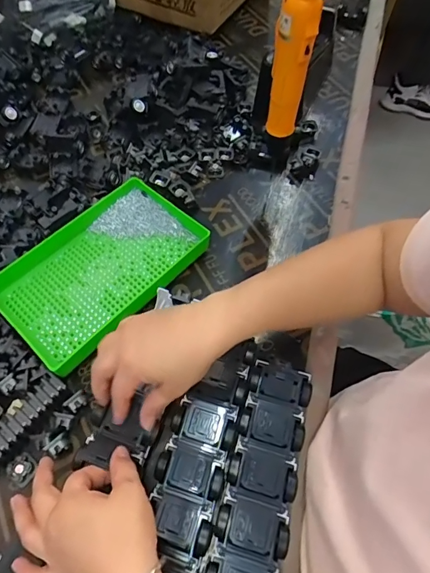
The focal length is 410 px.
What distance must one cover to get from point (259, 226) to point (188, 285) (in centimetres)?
13.3

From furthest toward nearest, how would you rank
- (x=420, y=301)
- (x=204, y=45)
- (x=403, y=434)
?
(x=204, y=45)
(x=420, y=301)
(x=403, y=434)

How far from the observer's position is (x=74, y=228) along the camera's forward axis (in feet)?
1.760

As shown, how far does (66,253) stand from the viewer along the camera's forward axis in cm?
52.9

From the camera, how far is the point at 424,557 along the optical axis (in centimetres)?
24.2

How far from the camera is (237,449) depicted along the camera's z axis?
39.4 cm

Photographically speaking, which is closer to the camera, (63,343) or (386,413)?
(386,413)

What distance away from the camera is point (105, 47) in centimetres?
74.3

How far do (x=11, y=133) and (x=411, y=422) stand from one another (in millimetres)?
660

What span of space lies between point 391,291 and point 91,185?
0.427 m

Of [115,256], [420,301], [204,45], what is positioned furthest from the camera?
[204,45]

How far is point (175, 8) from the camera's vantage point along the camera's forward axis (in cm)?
74.3

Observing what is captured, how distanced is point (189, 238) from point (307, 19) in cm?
28.1

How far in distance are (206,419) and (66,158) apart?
43.8 cm

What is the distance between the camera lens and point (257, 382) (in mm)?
421

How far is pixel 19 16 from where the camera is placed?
0.719 metres

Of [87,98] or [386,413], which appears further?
[87,98]

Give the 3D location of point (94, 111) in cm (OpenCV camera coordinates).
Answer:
(-20.2, -29.4, 66.5)

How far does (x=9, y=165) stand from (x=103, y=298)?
304mm

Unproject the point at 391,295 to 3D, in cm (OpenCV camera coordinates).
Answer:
(16.8, 0.7, 40.0)

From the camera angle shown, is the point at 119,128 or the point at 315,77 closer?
the point at 119,128

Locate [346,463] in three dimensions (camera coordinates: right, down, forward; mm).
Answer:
(99, 133, 324)

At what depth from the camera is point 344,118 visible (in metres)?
0.670
